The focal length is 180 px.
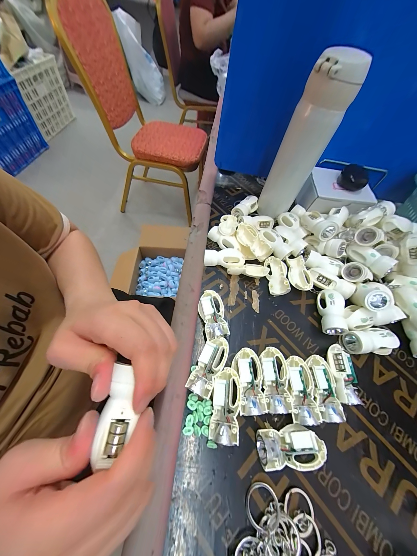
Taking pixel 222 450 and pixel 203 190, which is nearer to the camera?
pixel 222 450

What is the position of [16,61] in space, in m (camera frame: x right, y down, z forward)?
(-1.399, -1.573, 1.331)

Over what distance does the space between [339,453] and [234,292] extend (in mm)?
214

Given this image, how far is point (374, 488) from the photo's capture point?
18.6cm

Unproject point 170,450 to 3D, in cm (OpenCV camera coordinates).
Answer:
(-3.7, 16.7, 17.7)

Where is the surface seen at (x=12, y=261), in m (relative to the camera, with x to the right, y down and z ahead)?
(-0.216, -0.018, 0.202)

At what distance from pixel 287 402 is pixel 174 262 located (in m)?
0.898

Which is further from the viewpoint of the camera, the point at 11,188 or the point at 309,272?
the point at 309,272

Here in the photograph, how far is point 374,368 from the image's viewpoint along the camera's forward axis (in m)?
0.248

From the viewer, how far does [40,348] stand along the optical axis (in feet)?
0.760

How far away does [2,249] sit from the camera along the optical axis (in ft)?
0.624

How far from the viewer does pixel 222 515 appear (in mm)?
165

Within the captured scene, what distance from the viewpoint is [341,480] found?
0.186 meters

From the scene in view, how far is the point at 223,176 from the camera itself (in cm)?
43.7

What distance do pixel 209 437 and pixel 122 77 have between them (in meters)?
1.454

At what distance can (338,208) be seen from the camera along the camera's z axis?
0.338 m

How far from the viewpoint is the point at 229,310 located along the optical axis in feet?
0.882

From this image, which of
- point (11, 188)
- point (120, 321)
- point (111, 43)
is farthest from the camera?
point (111, 43)

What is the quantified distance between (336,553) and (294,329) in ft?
0.646

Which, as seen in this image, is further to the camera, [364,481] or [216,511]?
[364,481]

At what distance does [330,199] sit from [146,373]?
40.4 cm

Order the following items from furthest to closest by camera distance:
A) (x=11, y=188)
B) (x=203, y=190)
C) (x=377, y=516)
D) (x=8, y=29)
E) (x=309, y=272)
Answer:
(x=8, y=29) → (x=203, y=190) → (x=309, y=272) → (x=11, y=188) → (x=377, y=516)

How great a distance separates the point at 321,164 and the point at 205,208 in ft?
0.848
